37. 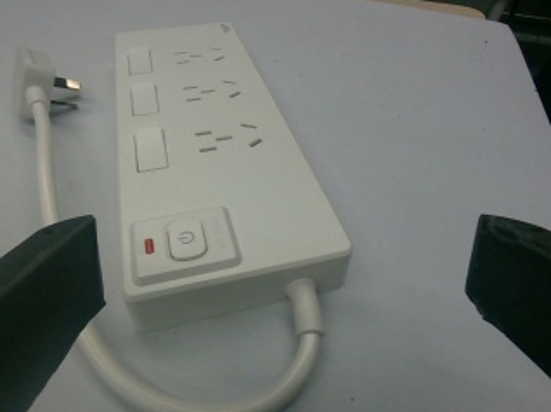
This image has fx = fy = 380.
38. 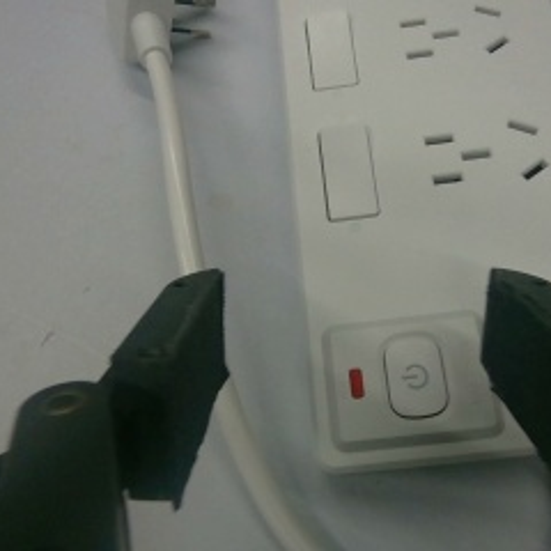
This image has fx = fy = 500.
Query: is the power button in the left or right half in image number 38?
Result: right
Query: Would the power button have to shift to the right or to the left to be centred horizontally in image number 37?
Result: right
